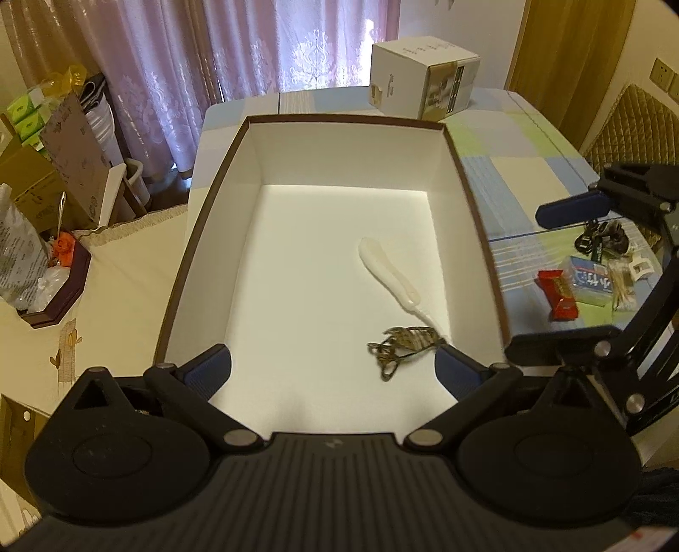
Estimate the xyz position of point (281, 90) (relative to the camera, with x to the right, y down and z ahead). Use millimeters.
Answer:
(-264, -893, 1378)

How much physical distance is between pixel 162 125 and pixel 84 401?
1638 millimetres

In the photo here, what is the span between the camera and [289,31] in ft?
3.714

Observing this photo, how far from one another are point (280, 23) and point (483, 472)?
1579mm

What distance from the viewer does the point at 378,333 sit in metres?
0.321

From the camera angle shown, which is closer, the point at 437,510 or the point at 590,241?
the point at 437,510

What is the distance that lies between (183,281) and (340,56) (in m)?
1.491

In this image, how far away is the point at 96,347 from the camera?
0.581 metres

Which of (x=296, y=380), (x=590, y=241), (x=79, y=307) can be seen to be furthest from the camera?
(x=79, y=307)

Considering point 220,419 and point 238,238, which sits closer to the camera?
point 220,419

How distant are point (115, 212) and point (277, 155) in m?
0.936

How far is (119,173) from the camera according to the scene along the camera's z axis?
40.47 inches

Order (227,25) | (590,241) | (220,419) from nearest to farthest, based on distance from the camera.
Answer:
1. (220,419)
2. (590,241)
3. (227,25)

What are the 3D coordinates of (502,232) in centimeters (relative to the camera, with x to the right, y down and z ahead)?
(23.8, -5.4, 40.2)

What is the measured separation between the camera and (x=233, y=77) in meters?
1.221

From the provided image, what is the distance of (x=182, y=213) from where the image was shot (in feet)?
2.579

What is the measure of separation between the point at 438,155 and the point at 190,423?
0.392 meters

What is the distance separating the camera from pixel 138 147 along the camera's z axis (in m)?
1.354

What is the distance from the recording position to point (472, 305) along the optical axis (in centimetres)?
26.6

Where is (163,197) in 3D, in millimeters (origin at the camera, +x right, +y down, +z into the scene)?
(-937, -398, 1527)

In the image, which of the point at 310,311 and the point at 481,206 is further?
the point at 481,206

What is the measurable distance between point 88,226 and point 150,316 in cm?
51.1

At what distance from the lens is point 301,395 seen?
287 millimetres
